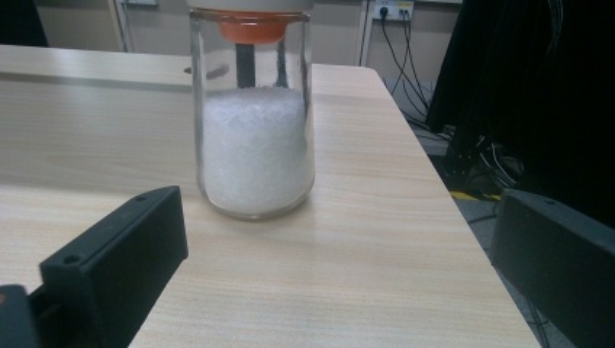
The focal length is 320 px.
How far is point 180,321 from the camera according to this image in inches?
5.23

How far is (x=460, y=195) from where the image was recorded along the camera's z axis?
1.33m

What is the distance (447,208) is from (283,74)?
141mm

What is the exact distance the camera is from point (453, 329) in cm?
13.6

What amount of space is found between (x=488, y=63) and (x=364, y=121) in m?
1.05

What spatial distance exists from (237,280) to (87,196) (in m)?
0.12

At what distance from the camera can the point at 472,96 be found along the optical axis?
1.22 metres

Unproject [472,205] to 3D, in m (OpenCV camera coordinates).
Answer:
(0.671, 0.120, 1.271)

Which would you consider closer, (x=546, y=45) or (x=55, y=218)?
(x=55, y=218)

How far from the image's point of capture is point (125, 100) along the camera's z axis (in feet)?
1.15

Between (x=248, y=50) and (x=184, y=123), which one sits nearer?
(x=248, y=50)

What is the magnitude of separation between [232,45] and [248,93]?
0.02m

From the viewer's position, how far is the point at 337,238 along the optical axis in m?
0.18

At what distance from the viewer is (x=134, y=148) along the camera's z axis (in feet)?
0.85

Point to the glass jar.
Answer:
[251,116]

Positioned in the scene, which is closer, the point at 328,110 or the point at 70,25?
the point at 328,110

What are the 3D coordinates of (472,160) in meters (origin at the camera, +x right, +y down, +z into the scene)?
(0.720, -0.067, 1.363)

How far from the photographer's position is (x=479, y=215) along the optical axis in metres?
1.21
